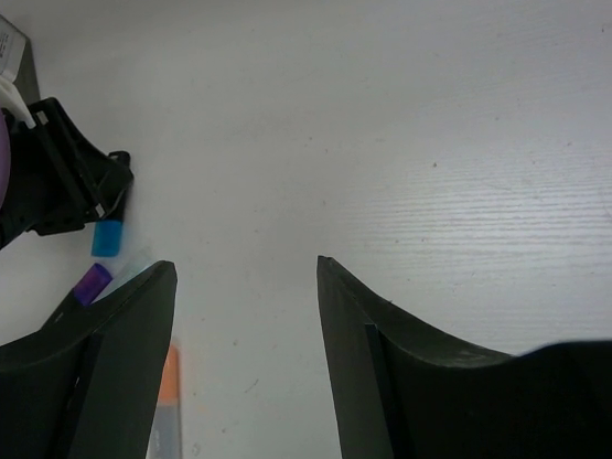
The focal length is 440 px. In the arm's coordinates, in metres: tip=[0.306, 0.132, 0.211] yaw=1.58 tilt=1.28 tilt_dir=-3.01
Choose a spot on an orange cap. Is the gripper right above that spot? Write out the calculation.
Orange cap: at (172, 385)
Where the gripper would land: (351, 328)
Gap right in the picture ~ -0.141 m
Gap up in the picture ~ -0.038 m
Picture right, in the arm's axes = (cos(yaw), sin(yaw)) = (cos(1.58), sin(1.58)) = (-0.009, 1.000)
Picture up, in the arm's axes = (-sin(yaw), cos(yaw)) = (-1.000, -0.009)
Move = gap right * picture right + gap up * picture up = -0.141 * (-0.009, 1.000) + (-0.038) * (-1.000, -0.009) = (0.039, -0.141) m
New position = tip + move = (0.306, 0.132) + (0.039, -0.141) = (0.345, -0.009) m
Distance to move = sqrt(0.039**2 + (-0.141)**2) = 0.146 m
Lined up (within 0.02 m)? 0.146 >= 0.02, so no
